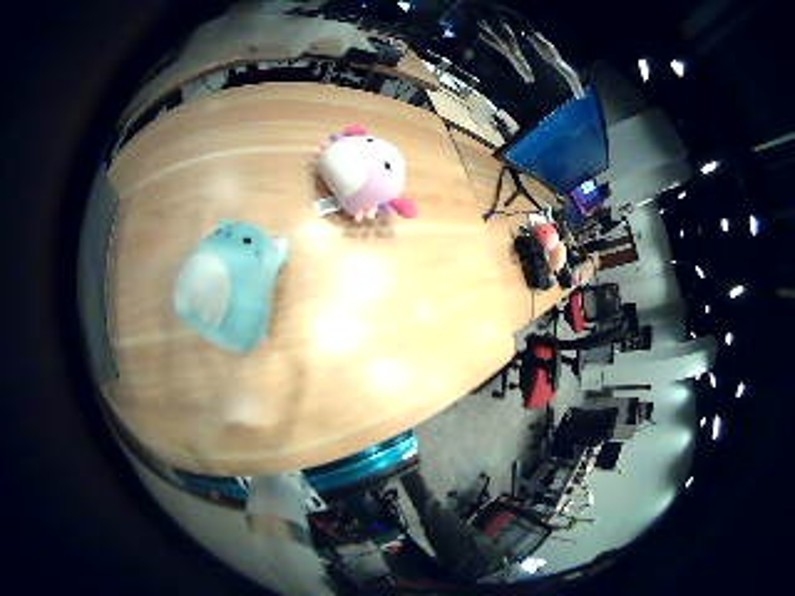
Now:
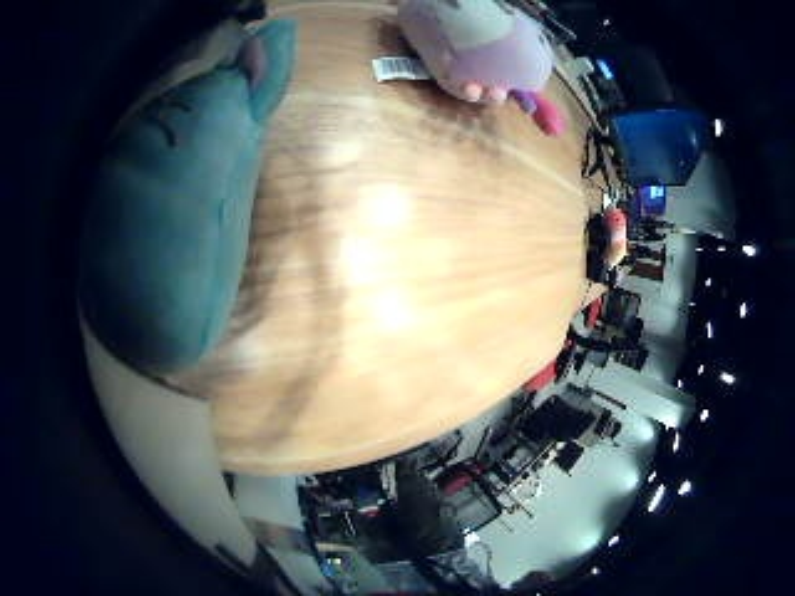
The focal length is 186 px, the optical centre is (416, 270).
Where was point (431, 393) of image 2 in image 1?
[385, 385]
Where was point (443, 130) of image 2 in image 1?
[359, 233]
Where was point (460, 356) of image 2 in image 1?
[399, 357]
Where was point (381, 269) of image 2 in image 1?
[337, 307]
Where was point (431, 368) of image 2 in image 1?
[378, 365]
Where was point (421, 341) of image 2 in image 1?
[367, 346]
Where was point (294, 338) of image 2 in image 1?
[297, 346]
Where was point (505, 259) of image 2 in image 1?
[414, 292]
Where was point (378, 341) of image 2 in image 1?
[341, 346]
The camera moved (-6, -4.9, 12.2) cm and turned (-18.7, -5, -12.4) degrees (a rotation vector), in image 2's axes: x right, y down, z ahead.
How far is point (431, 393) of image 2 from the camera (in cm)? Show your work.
Same point in image 1: (385, 385)
Lens distortion: too large to triangulate
Estimated depth ≈ 15.8 cm
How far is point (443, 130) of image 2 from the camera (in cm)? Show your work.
Same point in image 1: (359, 233)
Lens distortion: too large to triangulate
Estimated depth ≈ 11.8 cm
